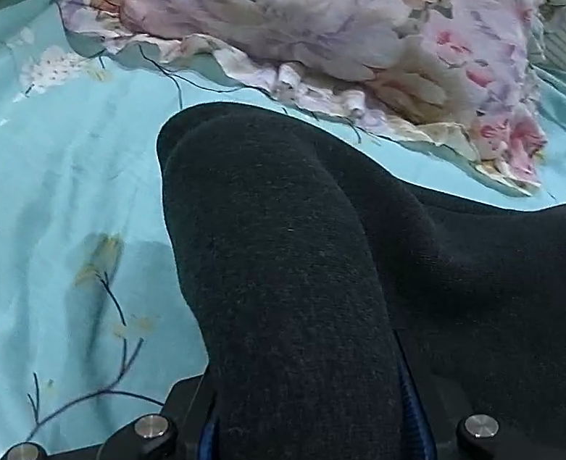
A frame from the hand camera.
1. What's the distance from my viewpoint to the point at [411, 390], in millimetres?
85 millimetres
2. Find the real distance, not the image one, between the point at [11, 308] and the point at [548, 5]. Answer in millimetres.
537 millimetres
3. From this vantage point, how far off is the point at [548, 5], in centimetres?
37.9 centimetres
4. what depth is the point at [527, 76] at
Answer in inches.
16.1 inches
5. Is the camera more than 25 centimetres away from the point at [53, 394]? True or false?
false
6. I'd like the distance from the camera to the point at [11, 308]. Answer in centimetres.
17.5 centimetres
